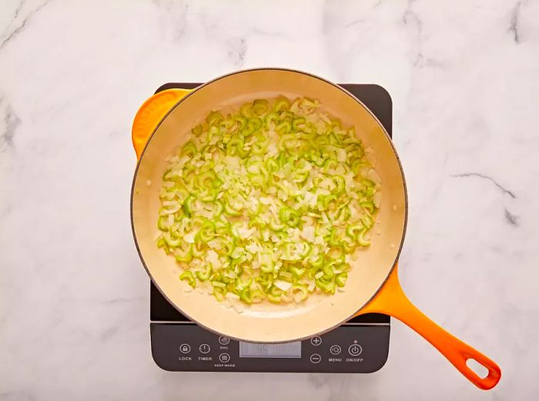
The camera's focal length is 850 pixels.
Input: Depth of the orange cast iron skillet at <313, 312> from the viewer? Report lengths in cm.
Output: around 100.6 centimetres
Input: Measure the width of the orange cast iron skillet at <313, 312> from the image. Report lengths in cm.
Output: around 31.6 centimetres
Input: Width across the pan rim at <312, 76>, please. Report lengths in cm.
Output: around 30.0 centimetres
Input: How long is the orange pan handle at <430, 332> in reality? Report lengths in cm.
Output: around 16.1 centimetres
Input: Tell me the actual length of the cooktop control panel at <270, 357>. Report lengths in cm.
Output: around 28.0 centimetres
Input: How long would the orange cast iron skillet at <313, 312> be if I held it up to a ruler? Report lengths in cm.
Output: around 52.0 centimetres
